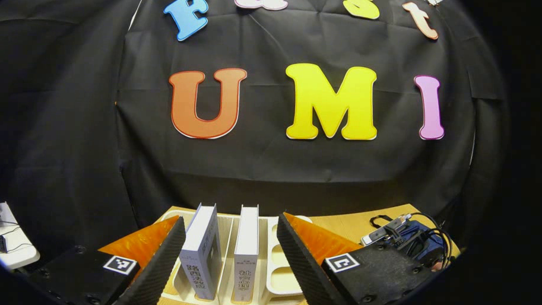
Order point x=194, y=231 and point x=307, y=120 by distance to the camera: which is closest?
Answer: point x=194, y=231
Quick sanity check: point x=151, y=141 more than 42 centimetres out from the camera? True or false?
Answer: true
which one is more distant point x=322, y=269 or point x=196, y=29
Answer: point x=196, y=29
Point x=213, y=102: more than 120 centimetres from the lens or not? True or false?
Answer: false
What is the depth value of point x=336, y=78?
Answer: 55.6 centimetres
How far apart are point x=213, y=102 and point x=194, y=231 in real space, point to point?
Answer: 46.4 centimetres
